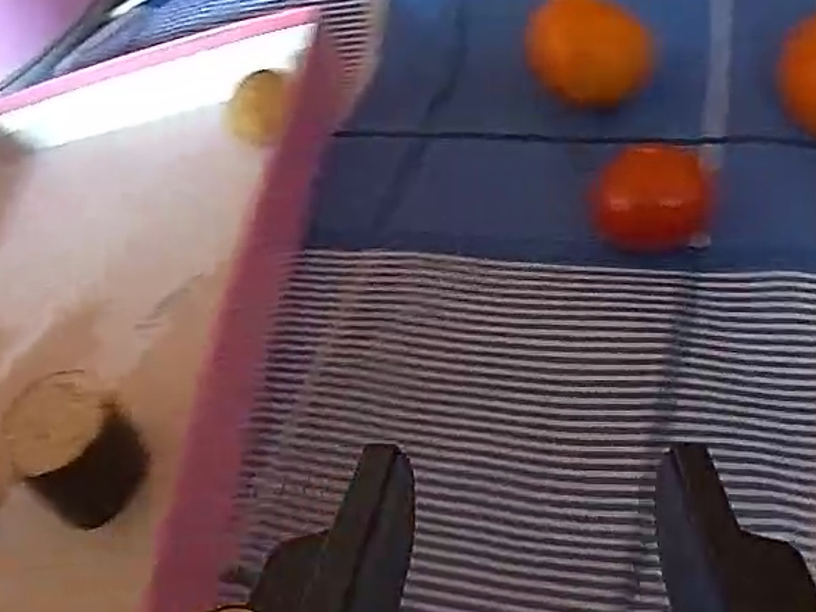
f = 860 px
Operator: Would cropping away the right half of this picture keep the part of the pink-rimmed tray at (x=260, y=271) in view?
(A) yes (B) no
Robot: (A)
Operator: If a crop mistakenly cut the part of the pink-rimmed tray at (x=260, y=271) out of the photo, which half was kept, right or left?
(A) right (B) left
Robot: (A)
